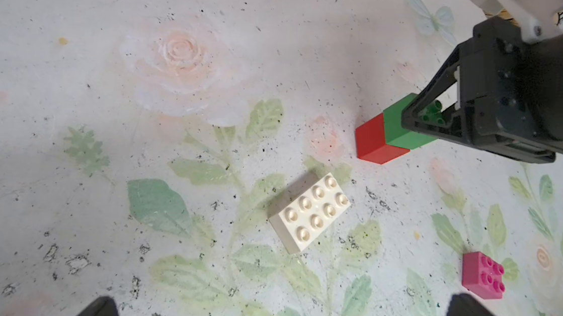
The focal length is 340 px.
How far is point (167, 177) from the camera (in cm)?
24.9
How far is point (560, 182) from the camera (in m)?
0.50
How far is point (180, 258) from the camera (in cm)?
23.2
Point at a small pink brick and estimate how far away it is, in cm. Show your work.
Location: (484, 272)
Opposite edges: (462, 275), (502, 275)
Size in pixels = 502 - 462 = 40 px
Physical size ≈ 3.8 cm
Distance = focal length · physical size / size in pixels = 340 · 3.8 / 40 = 32.3 cm
